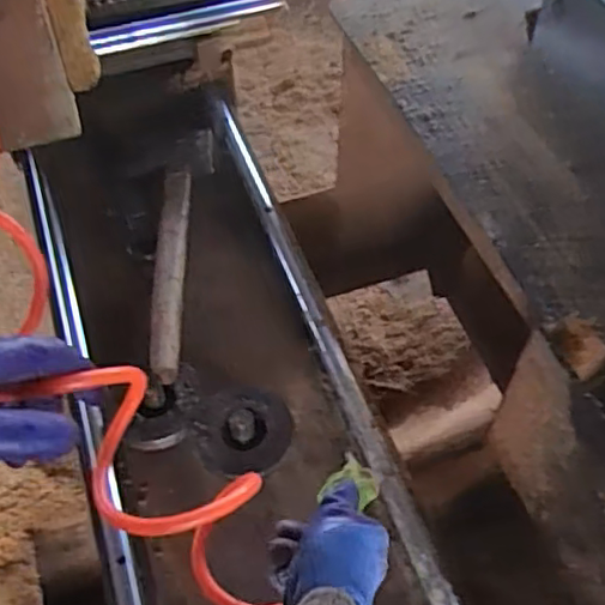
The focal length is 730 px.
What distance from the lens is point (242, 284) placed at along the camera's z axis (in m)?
0.948

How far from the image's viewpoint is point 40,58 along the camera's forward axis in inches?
30.49

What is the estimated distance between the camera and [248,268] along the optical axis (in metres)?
0.956

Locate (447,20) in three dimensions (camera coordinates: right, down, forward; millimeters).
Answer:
(201, -393, 1037)

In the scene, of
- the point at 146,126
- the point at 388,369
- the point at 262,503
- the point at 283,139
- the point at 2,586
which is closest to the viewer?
the point at 262,503

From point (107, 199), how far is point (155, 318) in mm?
276

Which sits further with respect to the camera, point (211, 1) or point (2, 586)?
point (2, 586)

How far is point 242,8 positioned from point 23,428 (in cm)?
85.1

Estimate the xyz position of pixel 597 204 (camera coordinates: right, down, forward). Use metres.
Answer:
(0.314, -0.105, 0.797)

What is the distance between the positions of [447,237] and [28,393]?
996 millimetres

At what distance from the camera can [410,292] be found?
173.8cm

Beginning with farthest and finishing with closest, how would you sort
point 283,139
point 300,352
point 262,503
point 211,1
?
point 283,139 → point 211,1 → point 300,352 → point 262,503

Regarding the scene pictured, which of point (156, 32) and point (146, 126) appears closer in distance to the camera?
point (156, 32)

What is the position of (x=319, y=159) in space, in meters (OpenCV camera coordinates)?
(0.044, -0.386, 1.995)

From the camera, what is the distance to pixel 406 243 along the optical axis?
53.64 inches

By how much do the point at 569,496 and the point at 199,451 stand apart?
1.299ft

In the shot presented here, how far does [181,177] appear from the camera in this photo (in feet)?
3.339

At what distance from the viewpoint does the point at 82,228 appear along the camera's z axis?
102.5 cm

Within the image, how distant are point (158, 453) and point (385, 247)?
71.2 centimetres

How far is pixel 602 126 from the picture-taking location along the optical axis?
764mm

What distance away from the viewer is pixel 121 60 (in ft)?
3.592

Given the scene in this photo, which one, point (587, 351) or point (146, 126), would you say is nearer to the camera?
point (587, 351)

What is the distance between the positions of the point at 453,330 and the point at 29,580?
1033 mm
